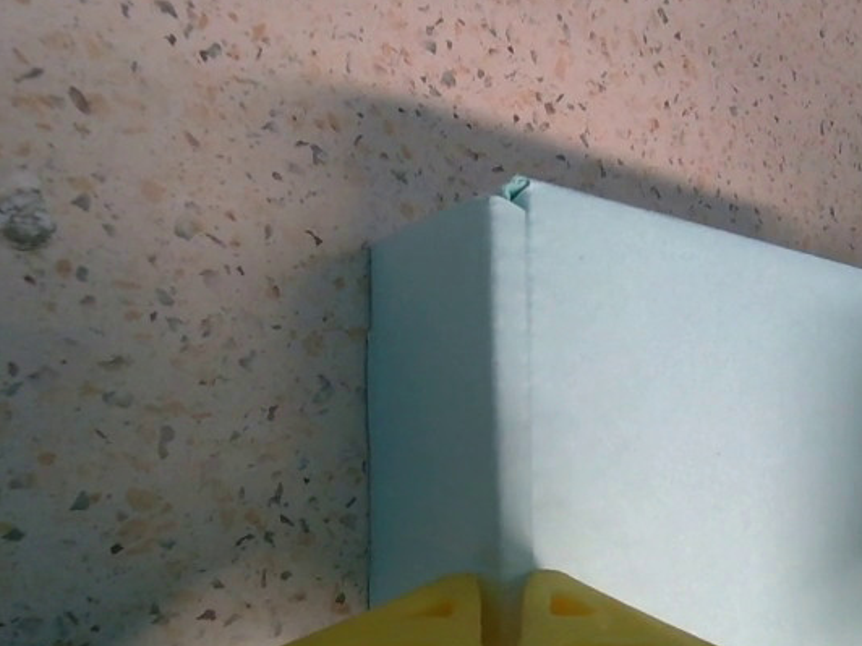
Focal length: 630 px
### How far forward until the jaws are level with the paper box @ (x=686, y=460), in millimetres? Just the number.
27

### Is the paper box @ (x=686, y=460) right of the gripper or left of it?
right

